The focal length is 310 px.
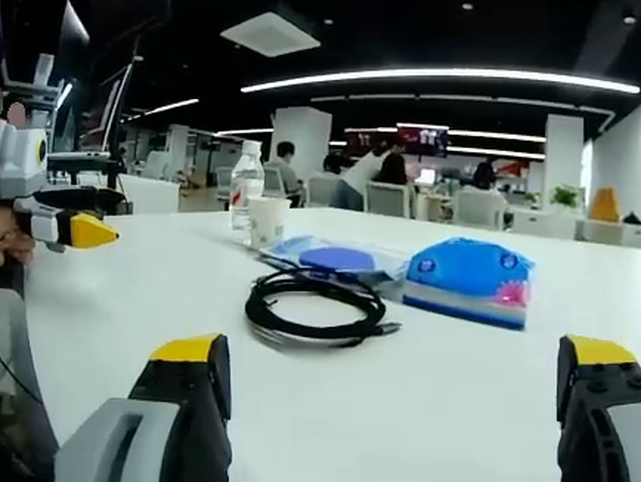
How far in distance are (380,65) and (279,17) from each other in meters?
1.918

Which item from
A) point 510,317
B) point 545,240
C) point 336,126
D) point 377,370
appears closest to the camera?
point 377,370

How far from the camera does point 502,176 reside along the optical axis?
15.235ft

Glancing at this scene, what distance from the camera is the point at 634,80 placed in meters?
2.274

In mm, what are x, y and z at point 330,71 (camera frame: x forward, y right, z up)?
(4536, 59, 2697)

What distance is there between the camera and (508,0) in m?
2.024

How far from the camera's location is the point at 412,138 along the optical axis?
12.941 ft

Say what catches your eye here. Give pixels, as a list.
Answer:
- cable (315, 305)

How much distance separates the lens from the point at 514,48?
283.7 cm

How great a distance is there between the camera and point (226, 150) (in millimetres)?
5471

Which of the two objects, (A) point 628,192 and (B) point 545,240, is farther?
(A) point 628,192

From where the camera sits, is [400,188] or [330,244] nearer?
[330,244]

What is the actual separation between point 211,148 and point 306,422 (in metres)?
5.991

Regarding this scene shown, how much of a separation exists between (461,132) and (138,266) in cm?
550.6

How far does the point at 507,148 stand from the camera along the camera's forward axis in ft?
15.048

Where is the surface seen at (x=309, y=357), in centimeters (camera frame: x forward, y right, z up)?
(22.4, -1.1, -8.6)

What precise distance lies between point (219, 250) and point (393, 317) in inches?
12.31

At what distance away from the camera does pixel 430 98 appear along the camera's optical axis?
15.867ft
